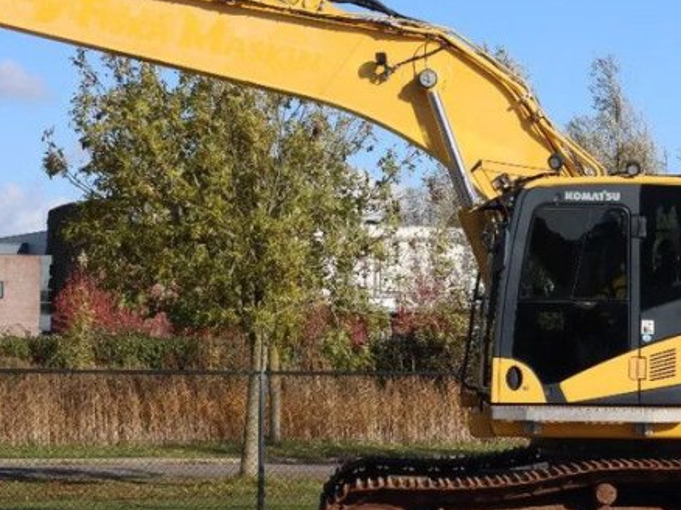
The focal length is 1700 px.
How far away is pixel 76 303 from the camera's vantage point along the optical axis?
40.3m

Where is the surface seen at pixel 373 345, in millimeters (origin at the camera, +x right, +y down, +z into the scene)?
(652, 1765, 33212)

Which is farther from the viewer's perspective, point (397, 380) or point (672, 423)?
point (397, 380)

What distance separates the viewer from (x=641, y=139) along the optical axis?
5212 cm

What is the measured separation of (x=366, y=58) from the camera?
13632 mm

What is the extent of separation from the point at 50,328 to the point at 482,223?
40.2 meters

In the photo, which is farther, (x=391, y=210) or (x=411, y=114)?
(x=391, y=210)

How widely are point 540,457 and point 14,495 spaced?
351 inches

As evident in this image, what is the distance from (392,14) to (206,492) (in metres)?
8.97

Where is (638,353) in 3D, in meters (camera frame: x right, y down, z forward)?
(2.13, 0.71, 12.17)

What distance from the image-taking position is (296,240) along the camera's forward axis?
2127 centimetres

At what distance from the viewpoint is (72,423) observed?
25.4m

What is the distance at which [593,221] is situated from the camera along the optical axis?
12376mm

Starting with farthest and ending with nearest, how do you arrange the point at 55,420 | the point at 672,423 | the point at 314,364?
the point at 314,364, the point at 55,420, the point at 672,423

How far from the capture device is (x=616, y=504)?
12481mm

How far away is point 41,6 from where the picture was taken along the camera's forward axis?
1362cm

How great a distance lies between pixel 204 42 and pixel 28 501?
827 centimetres

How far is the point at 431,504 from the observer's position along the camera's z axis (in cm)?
1255

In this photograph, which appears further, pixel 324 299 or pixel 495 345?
pixel 324 299

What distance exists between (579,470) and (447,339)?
20877 millimetres

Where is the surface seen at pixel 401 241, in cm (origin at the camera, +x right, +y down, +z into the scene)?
(85, -18, 2361)

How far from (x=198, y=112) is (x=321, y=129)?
5.15ft

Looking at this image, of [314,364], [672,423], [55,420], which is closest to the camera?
[672,423]
